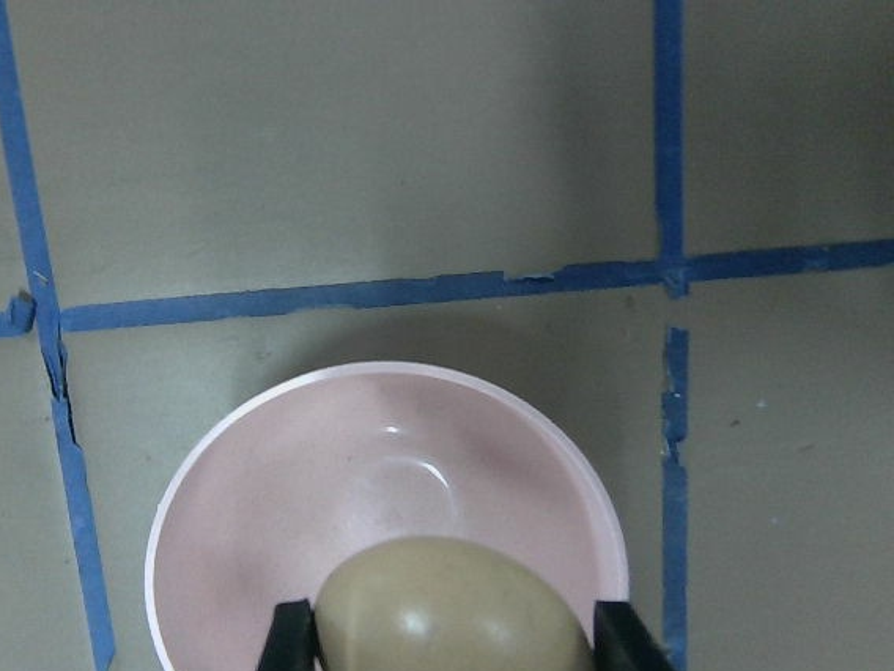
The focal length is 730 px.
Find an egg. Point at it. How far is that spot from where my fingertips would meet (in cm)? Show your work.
Where the fingertips would meet: at (450, 642), depth ≈ 16.0 cm
Egg: at (455, 652), depth ≈ 14.2 cm
Ahead = object depth - fingertip depth = 14.2 - 16.0 = -1.8 cm
Right of the fingertips ≈ 0.0 cm
Down from the fingertips ≈ -0.5 cm
Distance = √(ahead² + right² + down²) = √((-1.8)² + 0.0² + (-0.5)²) = 1.9 cm
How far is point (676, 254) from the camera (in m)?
0.270
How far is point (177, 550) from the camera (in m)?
0.237
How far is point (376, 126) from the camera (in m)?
0.265
